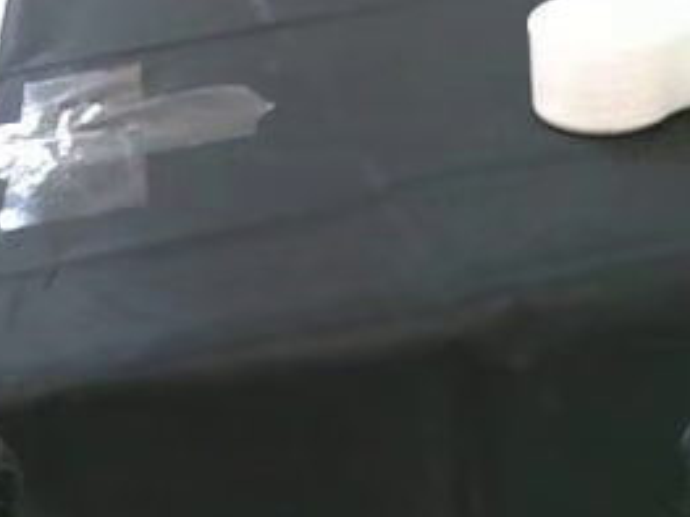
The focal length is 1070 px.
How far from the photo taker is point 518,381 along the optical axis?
32.6 cm

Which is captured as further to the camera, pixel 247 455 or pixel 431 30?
pixel 431 30

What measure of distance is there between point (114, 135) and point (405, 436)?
205 millimetres

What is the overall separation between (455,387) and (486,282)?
0.036 meters

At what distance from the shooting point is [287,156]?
16.78 inches

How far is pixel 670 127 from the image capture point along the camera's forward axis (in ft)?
1.334

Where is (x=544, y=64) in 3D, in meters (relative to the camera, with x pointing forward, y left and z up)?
(0.413, -0.074, 0.071)

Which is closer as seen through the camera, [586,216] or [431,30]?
[586,216]

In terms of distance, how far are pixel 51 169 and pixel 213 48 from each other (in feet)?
0.420

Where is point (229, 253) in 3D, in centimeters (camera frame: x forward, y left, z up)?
(37.1, 4.0, 0.1)

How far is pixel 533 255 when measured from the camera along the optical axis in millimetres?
349

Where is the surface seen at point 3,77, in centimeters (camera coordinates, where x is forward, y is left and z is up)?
(53.1, 16.8, 8.8)

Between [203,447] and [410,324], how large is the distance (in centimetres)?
7.2

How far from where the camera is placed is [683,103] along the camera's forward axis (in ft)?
1.315

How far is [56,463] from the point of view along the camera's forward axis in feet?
1.031

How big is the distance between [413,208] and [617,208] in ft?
0.224

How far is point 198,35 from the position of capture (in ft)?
1.821

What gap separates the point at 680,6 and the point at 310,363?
0.639 ft

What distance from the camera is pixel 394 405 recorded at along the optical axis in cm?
32.5

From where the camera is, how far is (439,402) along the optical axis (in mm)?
327
